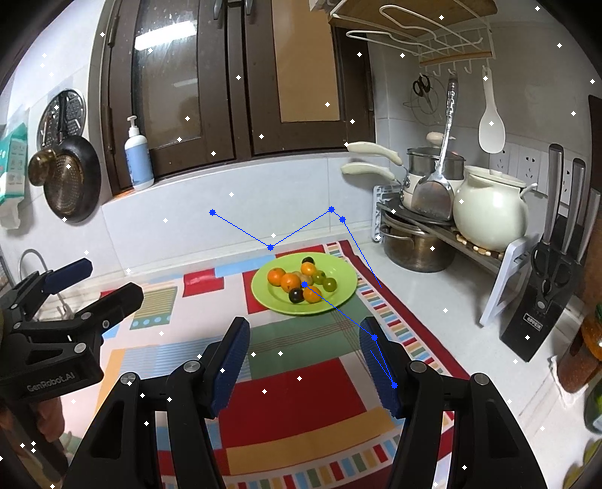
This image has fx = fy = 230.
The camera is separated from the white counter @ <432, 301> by 16.1 in.
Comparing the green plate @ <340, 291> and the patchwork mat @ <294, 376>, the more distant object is the green plate.
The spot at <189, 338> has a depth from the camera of 14.5 in.
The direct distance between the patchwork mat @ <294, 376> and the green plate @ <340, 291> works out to 7.8 in.
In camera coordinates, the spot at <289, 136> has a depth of 21.1 in.
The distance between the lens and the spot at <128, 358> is 12.2 in.
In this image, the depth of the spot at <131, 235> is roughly 18.1 in.
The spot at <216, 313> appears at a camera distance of 16.8 in.
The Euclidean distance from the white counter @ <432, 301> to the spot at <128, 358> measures 23.7 in.
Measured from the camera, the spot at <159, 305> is 17.8 in away.
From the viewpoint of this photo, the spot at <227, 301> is 18.1 in away.
